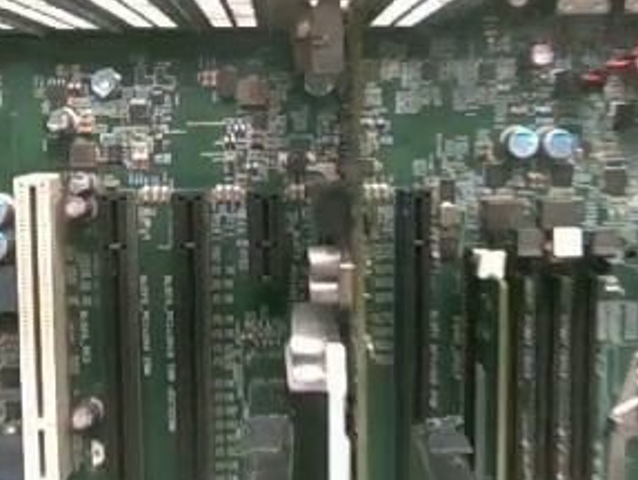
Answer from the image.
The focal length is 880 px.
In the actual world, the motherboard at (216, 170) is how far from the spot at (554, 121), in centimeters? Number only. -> 10
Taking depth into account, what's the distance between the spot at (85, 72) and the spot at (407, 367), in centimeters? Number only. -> 12
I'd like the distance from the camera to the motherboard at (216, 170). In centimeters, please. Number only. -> 24
